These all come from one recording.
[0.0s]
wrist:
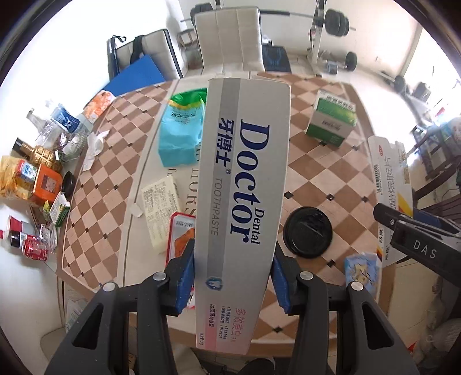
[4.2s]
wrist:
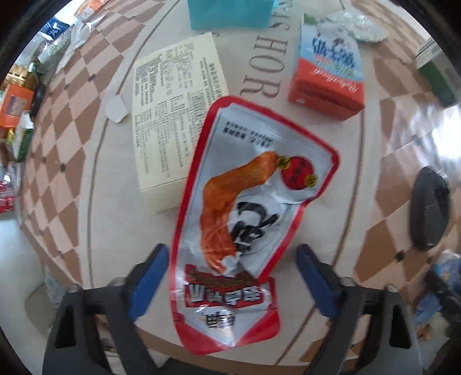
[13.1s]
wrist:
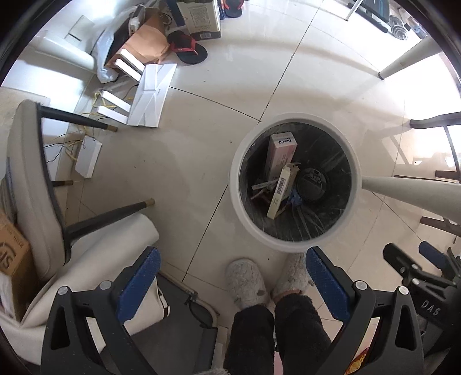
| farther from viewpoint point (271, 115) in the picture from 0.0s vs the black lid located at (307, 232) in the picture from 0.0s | the black lid located at (307, 232) in the picture from 0.0s |
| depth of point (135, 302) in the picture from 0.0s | 6.0 cm |
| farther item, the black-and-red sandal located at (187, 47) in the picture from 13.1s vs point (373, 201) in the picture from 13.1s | point (373, 201) in the picture from 13.1s |
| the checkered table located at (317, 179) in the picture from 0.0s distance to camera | 31.7 cm |
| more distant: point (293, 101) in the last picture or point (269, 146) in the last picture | point (293, 101) in the last picture |
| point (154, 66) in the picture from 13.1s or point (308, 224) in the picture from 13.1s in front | point (308, 224) in the picture from 13.1s |
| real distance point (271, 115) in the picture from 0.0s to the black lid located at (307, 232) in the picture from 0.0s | 24.8 cm |
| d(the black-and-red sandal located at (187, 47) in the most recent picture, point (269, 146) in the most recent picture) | 52.4 cm |
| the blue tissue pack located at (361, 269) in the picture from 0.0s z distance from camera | 22.0 cm |
